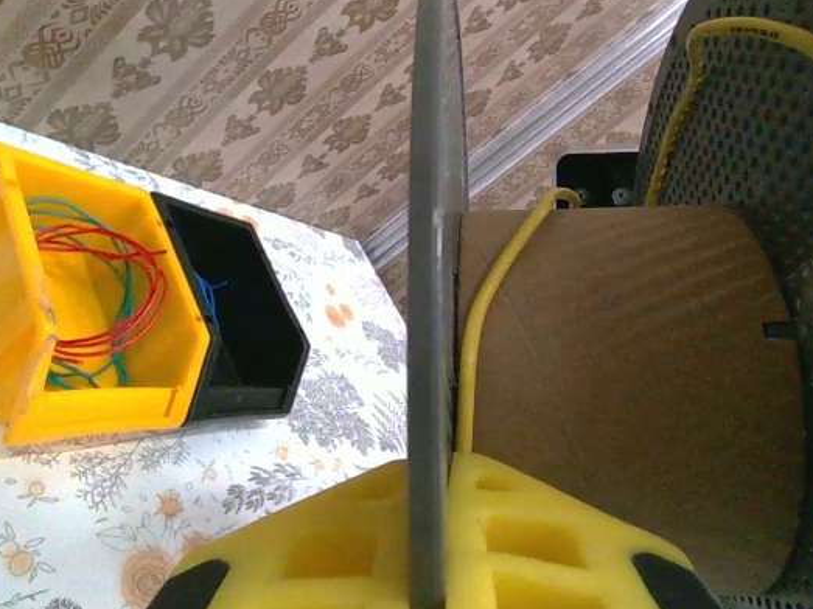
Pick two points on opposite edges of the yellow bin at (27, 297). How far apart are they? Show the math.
Physical span ≈ 18.5 cm
Opposite edges: (41, 157), (102, 433)
Apparent span = sqrt((102 - 41)^2 + (433 - 157)^2) = 283 px
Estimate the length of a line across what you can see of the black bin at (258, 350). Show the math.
Physical span ≈ 18.1 cm
Opposite edges: (222, 216), (252, 416)
Apparent span = sqrt((252 - 222)^2 + (416 - 216)^2) = 202 px
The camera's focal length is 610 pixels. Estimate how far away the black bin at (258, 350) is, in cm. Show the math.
Distance from the camera = focal length * physical span / apparent span = 610 * 18.1 / 202 = 54.7 cm
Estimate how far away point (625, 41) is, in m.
0.911
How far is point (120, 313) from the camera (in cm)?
45.4
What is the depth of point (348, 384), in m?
0.714
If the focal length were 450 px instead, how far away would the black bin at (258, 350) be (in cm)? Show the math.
Distance from the camera = focal length * physical span / apparent span = 450 * 18.1 / 202 = 40.3 cm
